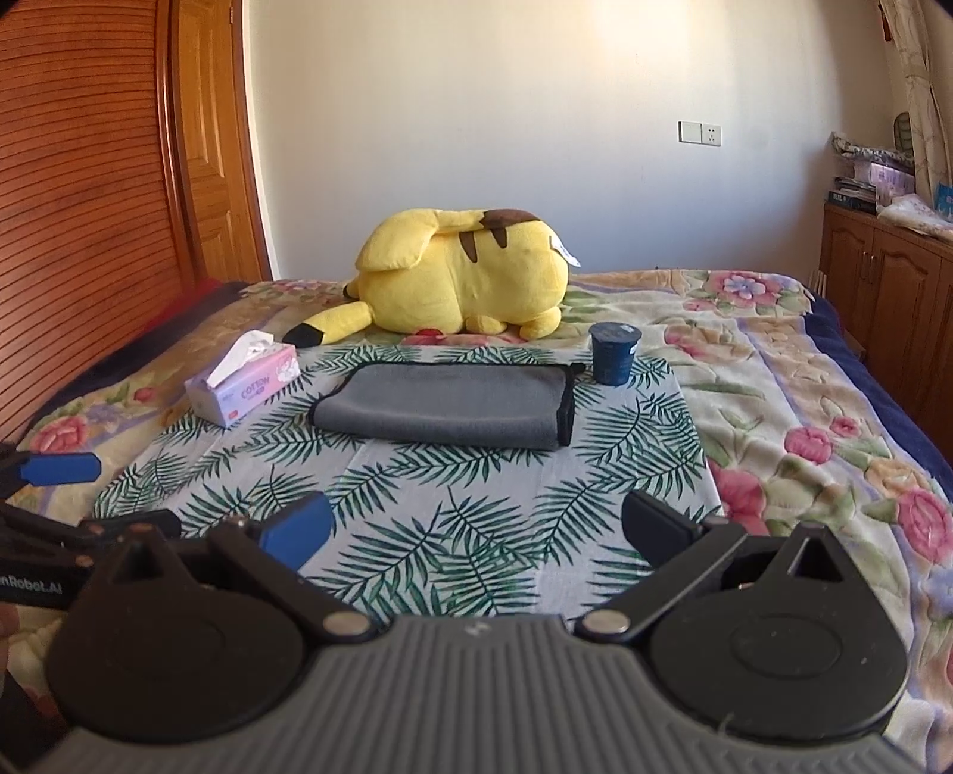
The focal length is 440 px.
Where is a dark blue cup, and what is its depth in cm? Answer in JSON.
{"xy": [613, 340], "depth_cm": 51.3}
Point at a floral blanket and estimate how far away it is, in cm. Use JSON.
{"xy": [796, 445], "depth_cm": 42.5}
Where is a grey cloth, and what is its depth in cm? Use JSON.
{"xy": [461, 404], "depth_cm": 50.2}
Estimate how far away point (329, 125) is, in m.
1.551
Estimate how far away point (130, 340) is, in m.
0.739
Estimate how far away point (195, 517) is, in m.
0.361
